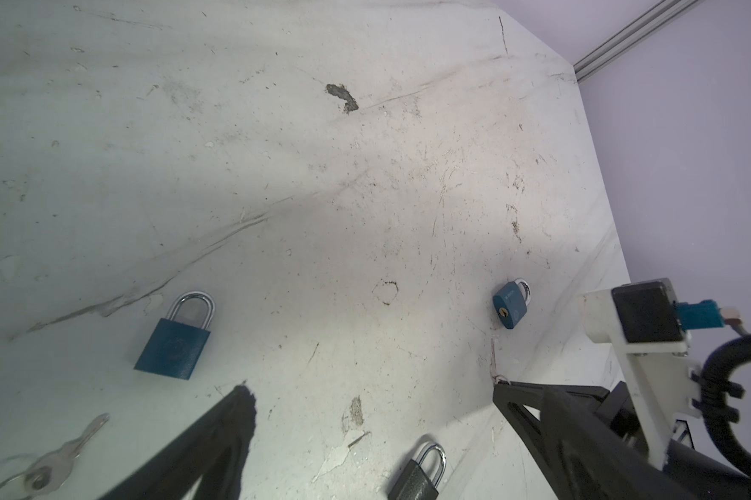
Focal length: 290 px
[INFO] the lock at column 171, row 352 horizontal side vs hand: Left
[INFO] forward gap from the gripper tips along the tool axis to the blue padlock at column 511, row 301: 18.6 centimeters
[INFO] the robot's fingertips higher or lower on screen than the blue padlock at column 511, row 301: Lower
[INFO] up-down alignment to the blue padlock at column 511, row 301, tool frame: Down: 10.5 centimeters
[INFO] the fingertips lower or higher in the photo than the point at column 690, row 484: Higher
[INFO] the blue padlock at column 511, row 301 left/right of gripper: Right
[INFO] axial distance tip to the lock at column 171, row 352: 4.9 centimeters
